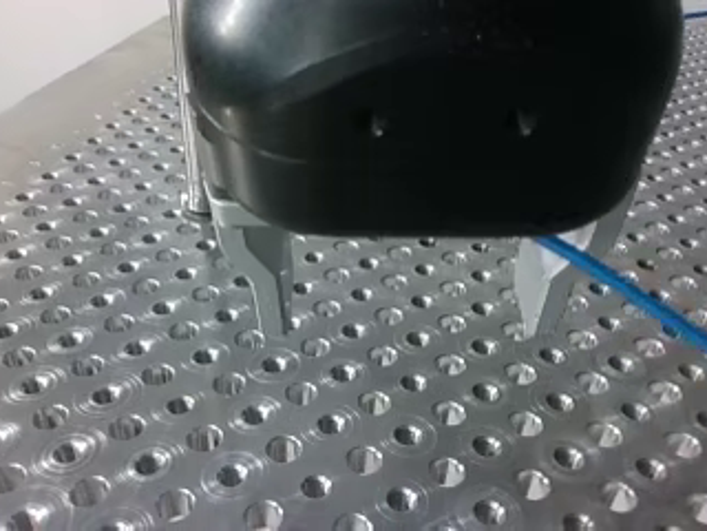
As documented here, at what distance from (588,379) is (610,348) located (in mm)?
18

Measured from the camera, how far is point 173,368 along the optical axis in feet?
0.617

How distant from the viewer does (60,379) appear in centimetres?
18.2

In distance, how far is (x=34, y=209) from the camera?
0.263 metres

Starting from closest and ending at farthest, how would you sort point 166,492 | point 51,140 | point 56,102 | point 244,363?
point 166,492 → point 244,363 → point 51,140 → point 56,102

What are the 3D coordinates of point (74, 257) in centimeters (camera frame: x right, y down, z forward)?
(-9.7, -0.3, 23.4)

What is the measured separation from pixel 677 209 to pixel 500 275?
10.2cm

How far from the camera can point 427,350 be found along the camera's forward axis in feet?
0.655

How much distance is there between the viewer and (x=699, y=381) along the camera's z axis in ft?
0.633

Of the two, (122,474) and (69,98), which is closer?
(122,474)

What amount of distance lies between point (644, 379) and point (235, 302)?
0.413 ft

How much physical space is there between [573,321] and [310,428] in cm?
9.6

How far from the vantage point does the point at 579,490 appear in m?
0.158

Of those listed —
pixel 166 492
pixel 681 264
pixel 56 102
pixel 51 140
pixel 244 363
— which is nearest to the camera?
pixel 166 492

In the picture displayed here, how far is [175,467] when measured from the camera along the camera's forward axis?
159 mm

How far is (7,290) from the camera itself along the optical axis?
21.5 centimetres

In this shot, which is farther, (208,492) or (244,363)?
(244,363)

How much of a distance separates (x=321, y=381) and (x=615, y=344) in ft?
0.303

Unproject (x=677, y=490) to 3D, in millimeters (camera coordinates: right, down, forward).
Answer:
(78, 54, 159)

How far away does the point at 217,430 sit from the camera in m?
0.170

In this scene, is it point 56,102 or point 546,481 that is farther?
point 56,102

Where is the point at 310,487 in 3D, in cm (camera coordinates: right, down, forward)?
(-1.0, 5.2, 15.6)
